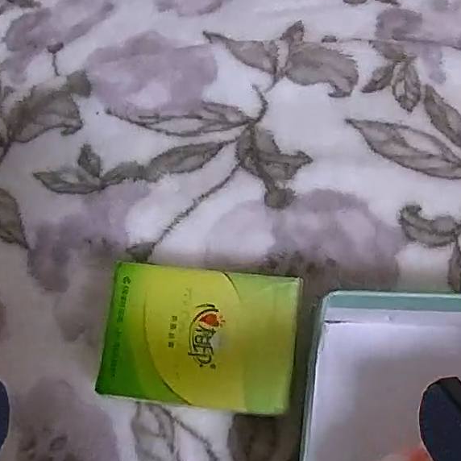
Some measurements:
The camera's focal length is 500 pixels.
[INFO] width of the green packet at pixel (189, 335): 0.061 meters.
